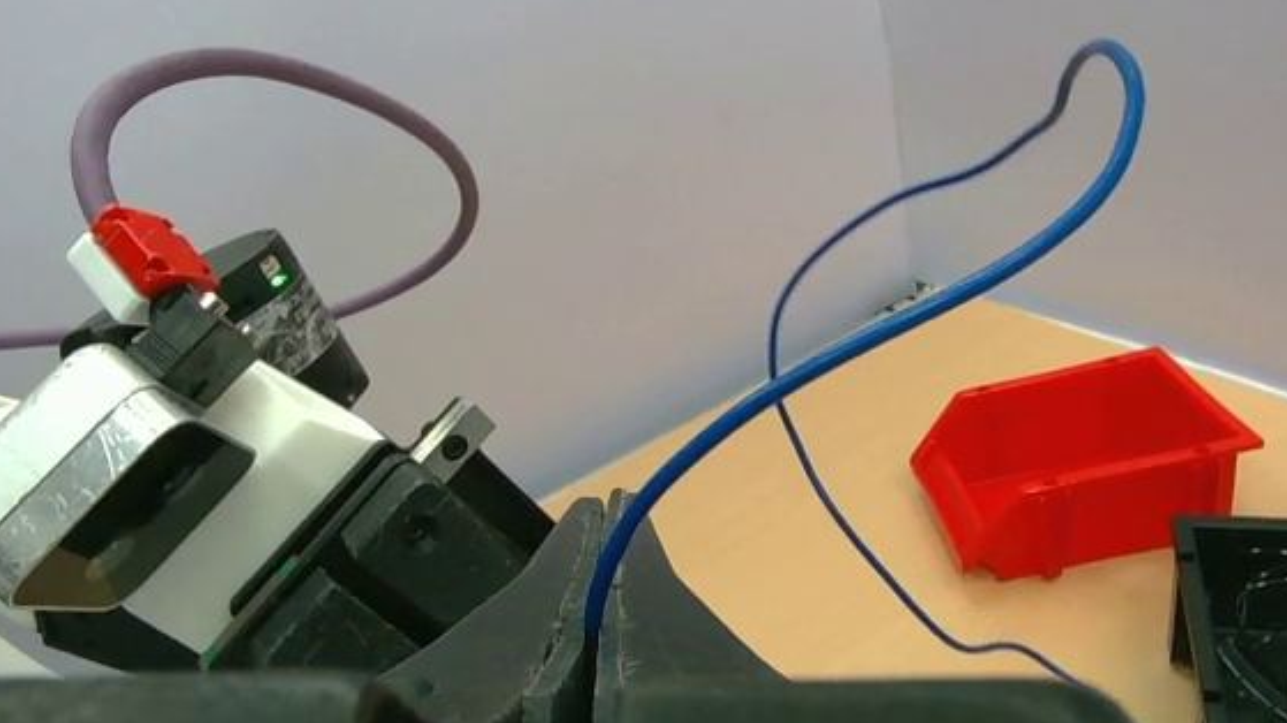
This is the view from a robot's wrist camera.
the red plastic bin at pixel (x=1083, y=445) breadth: 13.1cm
depth at the red plastic bin at pixel (x=1083, y=445): 64.3cm
